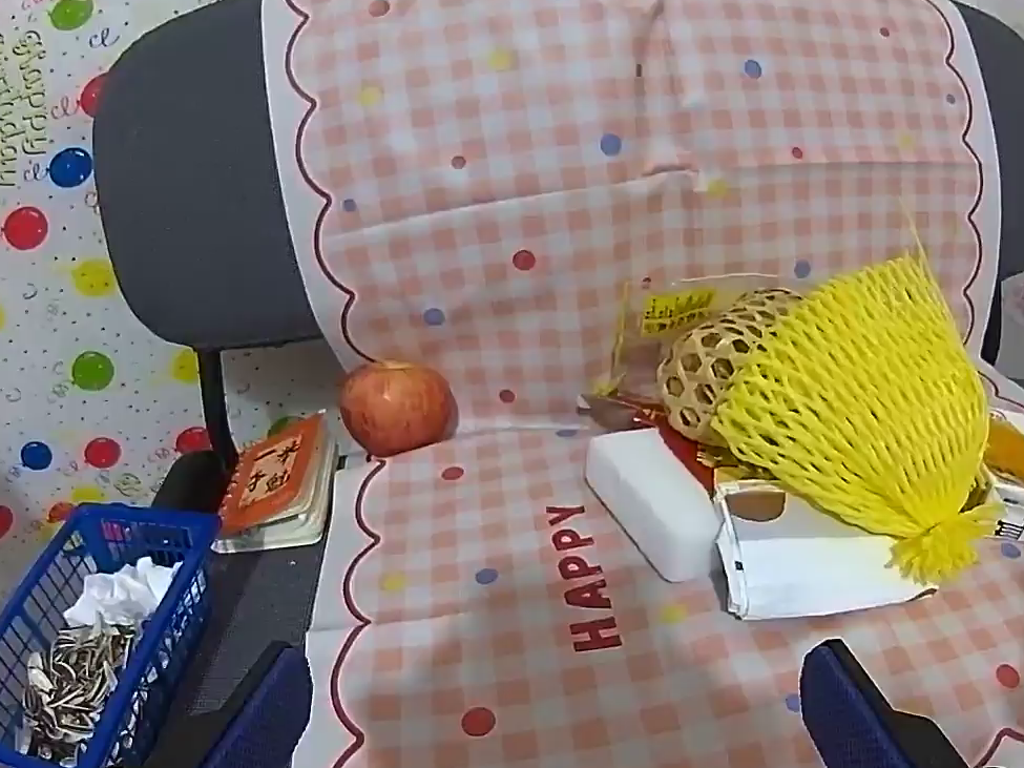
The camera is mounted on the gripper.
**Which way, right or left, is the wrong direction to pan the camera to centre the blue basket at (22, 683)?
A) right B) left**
A) right

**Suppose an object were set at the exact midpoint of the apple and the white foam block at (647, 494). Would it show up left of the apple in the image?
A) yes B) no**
B) no

